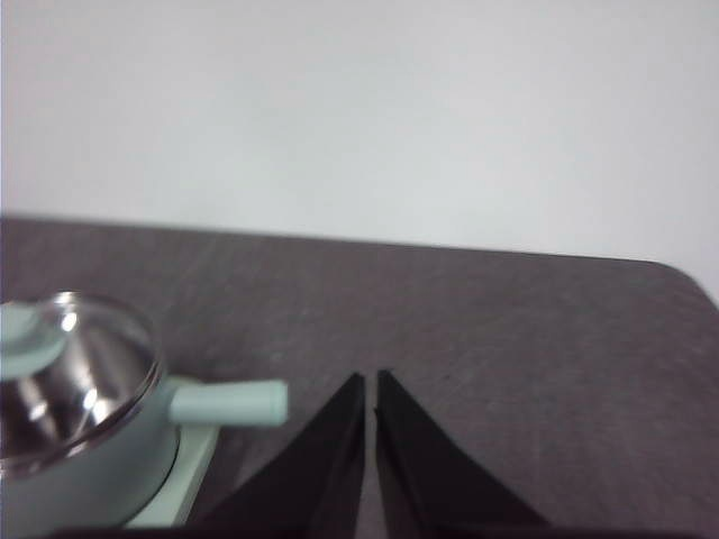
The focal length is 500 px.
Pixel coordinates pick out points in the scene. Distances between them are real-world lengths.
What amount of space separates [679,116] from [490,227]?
0.282m

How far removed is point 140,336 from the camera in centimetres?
36.2

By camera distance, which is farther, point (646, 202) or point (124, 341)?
point (646, 202)

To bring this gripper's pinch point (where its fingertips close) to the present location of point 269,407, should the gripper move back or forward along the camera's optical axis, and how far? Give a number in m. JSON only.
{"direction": "forward", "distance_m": 0.227}

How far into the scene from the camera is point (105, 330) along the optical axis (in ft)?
1.210

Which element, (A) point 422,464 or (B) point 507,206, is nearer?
(A) point 422,464

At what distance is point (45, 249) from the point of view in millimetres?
728

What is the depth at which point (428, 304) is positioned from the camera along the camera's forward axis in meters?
0.664

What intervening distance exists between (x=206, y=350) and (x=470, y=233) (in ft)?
1.414

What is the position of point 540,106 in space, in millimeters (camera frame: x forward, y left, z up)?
(674, -229, 215)

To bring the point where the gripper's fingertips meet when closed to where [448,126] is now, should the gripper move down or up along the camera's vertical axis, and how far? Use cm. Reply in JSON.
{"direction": "up", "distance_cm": 22.5}

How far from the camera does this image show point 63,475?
28.2 cm

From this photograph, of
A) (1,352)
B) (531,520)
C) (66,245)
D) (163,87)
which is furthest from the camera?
(66,245)

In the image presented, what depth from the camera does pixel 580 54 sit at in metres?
0.637

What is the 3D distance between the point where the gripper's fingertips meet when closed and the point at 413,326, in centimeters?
50.6

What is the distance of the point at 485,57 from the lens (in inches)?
25.48

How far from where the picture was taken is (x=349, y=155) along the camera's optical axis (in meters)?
0.733

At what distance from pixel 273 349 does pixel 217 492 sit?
179mm

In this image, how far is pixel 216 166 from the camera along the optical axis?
0.756 metres

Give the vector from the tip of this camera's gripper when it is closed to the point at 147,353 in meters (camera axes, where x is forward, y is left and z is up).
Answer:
(0.227, 0.153, -0.029)

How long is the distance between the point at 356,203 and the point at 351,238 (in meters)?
0.062

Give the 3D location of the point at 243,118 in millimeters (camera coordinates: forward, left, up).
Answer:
(714, 176, 210)

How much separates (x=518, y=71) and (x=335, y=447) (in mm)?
665

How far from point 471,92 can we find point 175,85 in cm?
39.9

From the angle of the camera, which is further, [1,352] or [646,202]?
[646,202]

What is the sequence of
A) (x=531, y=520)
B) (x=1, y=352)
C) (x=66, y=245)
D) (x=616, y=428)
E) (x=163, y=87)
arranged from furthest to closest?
(x=66, y=245) → (x=163, y=87) → (x=616, y=428) → (x=1, y=352) → (x=531, y=520)

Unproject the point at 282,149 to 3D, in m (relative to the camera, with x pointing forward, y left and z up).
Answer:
(0.735, 0.124, 0.171)
